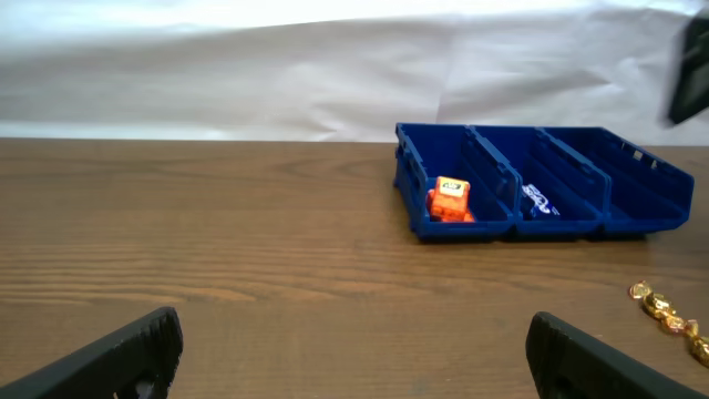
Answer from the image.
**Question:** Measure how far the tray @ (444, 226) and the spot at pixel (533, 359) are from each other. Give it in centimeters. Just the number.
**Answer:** 29

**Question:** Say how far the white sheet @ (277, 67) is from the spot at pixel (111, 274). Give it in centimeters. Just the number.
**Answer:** 36

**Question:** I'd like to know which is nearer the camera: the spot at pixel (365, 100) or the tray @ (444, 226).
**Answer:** tray @ (444, 226)

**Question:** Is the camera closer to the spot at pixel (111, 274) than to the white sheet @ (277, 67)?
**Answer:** Yes.

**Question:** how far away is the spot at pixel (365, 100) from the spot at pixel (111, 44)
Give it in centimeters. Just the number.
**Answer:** 38

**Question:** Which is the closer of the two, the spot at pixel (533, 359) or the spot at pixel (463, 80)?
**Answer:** spot at pixel (533, 359)

